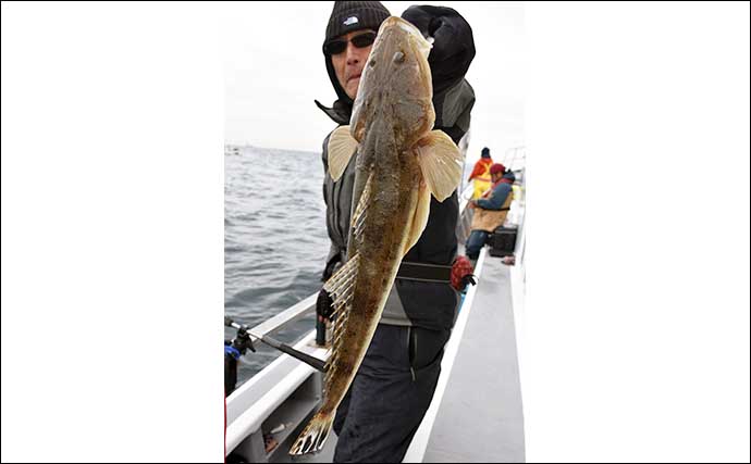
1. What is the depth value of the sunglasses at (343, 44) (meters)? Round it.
1.51 meters
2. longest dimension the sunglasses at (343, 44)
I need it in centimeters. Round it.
14 centimeters
